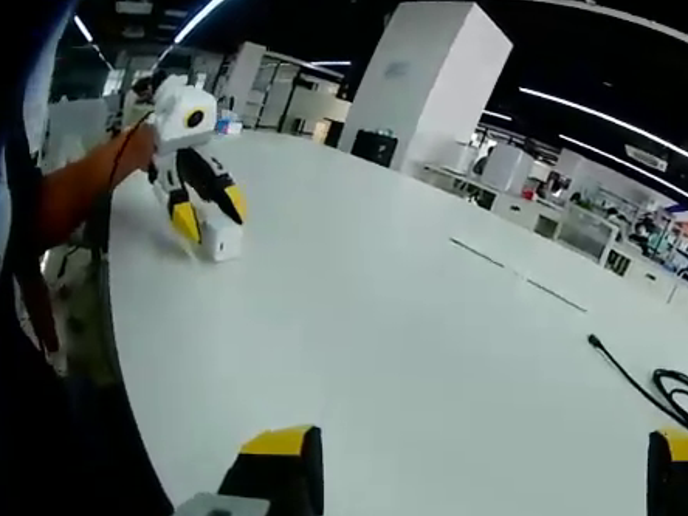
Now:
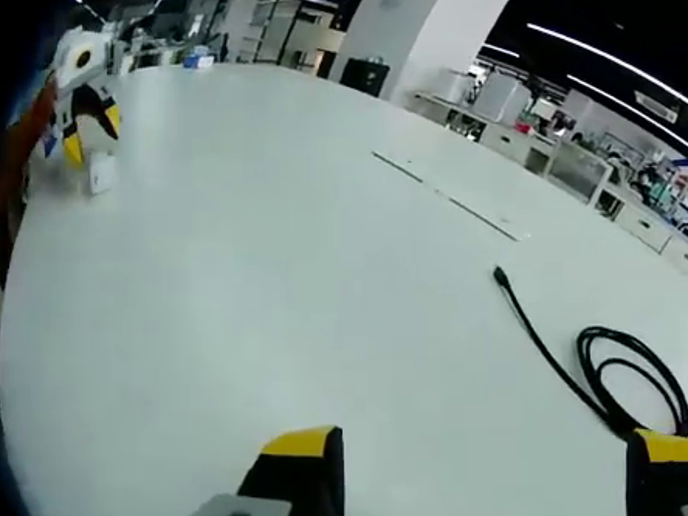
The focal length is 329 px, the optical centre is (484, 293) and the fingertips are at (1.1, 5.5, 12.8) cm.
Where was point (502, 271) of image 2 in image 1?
[595, 337]
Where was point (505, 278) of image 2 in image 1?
[599, 341]
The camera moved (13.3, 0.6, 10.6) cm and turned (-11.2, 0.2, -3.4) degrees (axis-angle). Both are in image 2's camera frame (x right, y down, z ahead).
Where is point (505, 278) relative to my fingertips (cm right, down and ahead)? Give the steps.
Match in image 1: (599, 341)
Lens distortion: too large to triangulate
Estimated depth: about 32.6 cm
Right of the camera = (x - centre x) * depth / focal length = (505 - 484) * 32.6 / 329 = 2.1 cm
Down from the camera = (y - centre y) * depth / focal length = (278 - 293) * 32.6 / 329 = -1.5 cm
Offset = (right, down, depth) - fingertips = (2.1, -1.5, 32.6) - (1.1, 5.5, 12.8) = (1.0, -7.0, 19.8) cm
Would the fingertips close on that exact spot? no
